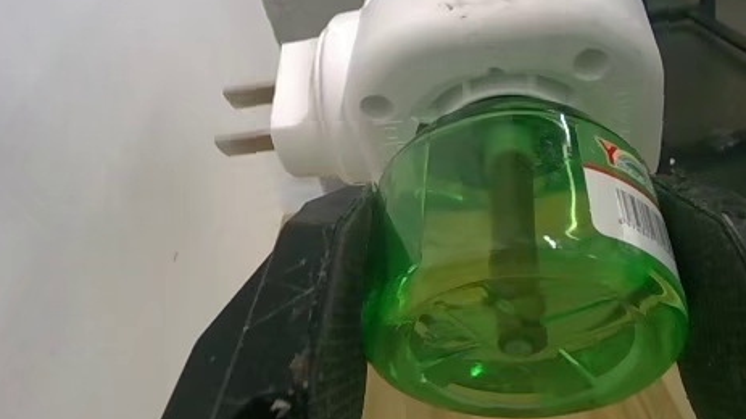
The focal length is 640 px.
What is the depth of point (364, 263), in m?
0.08
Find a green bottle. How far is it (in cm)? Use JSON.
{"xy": [524, 295], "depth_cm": 7.6}
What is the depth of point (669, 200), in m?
0.09
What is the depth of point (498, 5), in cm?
9.6
